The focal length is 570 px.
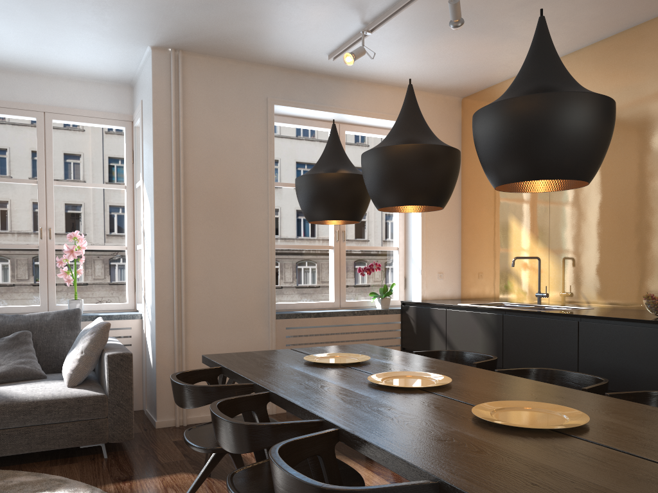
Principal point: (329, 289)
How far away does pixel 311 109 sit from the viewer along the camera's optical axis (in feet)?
15.4

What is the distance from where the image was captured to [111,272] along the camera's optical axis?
54.4 m

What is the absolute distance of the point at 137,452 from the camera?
3.64 meters

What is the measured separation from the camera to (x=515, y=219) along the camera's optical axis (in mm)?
4805

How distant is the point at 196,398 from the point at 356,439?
1008 mm

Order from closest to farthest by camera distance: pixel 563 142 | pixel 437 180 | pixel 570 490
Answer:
pixel 570 490
pixel 563 142
pixel 437 180

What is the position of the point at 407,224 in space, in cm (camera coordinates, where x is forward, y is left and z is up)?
(539, -75, 62)

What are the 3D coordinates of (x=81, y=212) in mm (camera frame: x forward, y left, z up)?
(53905, 23499, 7254)

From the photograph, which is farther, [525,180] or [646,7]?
[646,7]

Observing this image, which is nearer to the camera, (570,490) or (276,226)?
(570,490)

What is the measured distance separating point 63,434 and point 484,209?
381 cm

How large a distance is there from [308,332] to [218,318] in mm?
778

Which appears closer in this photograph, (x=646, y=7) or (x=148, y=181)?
(x=646, y=7)

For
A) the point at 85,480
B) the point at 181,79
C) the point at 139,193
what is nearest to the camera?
the point at 85,480

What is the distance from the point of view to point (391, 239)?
176 ft

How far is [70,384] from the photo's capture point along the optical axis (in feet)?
11.7

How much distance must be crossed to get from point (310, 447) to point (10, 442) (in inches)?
95.5

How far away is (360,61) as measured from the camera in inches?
174

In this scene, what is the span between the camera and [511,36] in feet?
13.0

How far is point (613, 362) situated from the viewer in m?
3.20

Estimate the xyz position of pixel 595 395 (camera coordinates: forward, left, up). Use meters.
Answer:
(2.16, -1.01, -0.40)

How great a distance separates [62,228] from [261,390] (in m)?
57.2

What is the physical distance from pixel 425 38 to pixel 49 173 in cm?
316
